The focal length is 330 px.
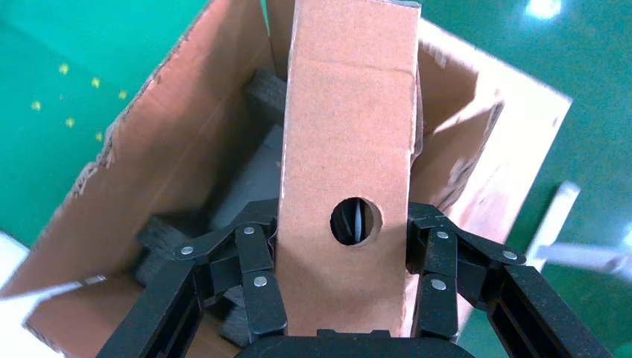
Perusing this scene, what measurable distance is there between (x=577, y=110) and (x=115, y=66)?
30.85 inches

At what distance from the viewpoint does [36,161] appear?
503 millimetres

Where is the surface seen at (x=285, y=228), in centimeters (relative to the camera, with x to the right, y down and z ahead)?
(-1.2, 1.7, 12.3)

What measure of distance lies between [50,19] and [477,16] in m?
0.714

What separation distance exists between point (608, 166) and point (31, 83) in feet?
3.181

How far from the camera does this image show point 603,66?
57.0cm

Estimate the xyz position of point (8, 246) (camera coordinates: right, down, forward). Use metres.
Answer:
(-0.480, 0.099, 0.500)

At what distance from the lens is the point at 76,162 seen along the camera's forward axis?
503 millimetres

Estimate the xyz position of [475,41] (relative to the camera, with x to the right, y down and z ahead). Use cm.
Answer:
(27.8, -24.9, 56.8)

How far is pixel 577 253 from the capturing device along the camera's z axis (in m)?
0.539

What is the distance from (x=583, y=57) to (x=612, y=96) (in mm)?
86

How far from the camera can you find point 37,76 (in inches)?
20.06

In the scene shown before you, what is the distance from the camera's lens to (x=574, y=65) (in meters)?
0.569

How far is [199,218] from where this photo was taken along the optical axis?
533mm

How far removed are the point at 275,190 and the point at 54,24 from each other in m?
0.443

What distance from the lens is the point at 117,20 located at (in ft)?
1.706

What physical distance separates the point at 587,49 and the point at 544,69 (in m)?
0.087

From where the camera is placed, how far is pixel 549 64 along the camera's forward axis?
0.568m
